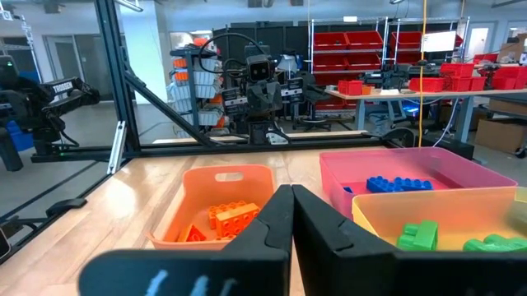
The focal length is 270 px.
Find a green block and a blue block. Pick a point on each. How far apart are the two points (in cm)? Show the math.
Green block: pixel (417, 239), depth ≈ 32.1 cm
Blue block: pixel (410, 184), depth ≈ 47.9 cm
Offset across the image ≈ 9.0 cm
Depth offset = 47.9 - 32.1 = 15.8 cm
Distance = sqrt(offset across the image^2 + depth offset^2) = sqrt(9.0^2 + 15.8^2) = 18.2 cm
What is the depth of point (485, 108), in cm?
325.7
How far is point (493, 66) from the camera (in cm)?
248.7
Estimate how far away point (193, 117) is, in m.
2.800
